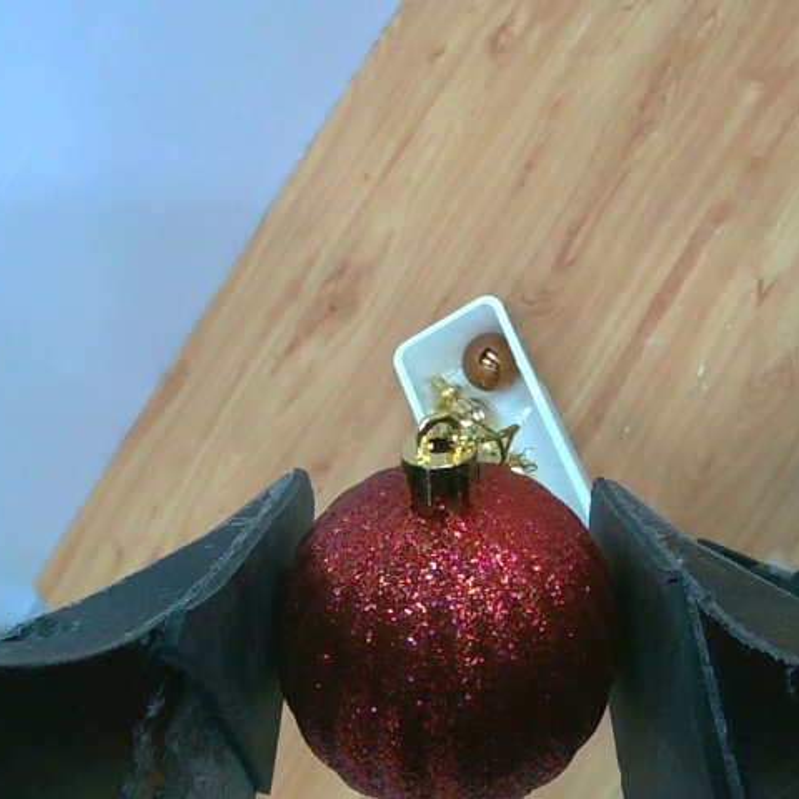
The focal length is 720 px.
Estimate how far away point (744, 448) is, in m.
0.512
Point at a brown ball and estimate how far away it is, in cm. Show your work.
Position in the image: (490, 367)
Opposite edges: (476, 339), (500, 386)
Size in pixels = sqrt((500 - 476)^2 + (386 - 339)^2) = 53 px
Actual size ≈ 4.2 cm
Distance from the camera = focal length * actual size / size in pixels = 720 * 4.2 / 53 = 57.1 cm
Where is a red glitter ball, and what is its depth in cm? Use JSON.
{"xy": [446, 623], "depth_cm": 9.7}
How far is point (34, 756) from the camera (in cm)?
5.2
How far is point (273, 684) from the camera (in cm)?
10.8
